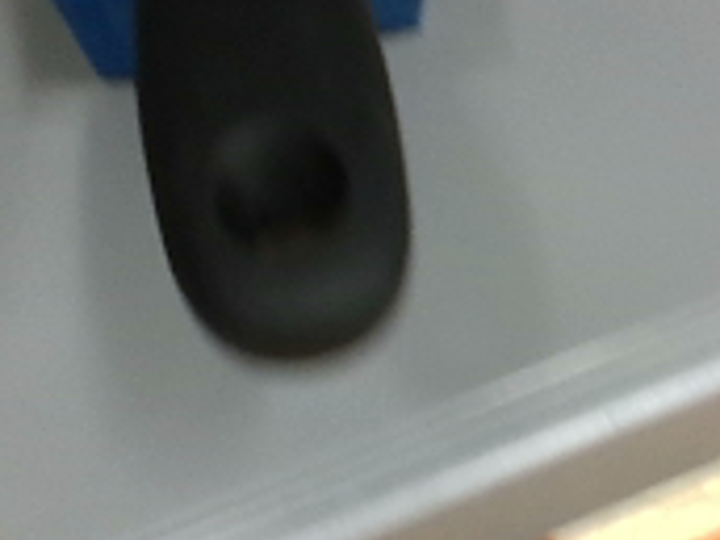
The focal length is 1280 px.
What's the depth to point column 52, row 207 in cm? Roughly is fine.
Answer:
Around 19 cm.
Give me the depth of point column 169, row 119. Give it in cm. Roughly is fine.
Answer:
Around 13 cm.
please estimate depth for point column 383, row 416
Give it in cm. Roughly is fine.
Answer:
Around 18 cm.
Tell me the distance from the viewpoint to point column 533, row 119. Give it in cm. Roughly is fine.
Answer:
Around 19 cm.
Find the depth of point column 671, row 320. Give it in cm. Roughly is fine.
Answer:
Around 18 cm.
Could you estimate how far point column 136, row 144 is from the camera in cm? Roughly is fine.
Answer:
Around 20 cm.
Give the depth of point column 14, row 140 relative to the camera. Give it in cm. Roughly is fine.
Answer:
Around 20 cm.
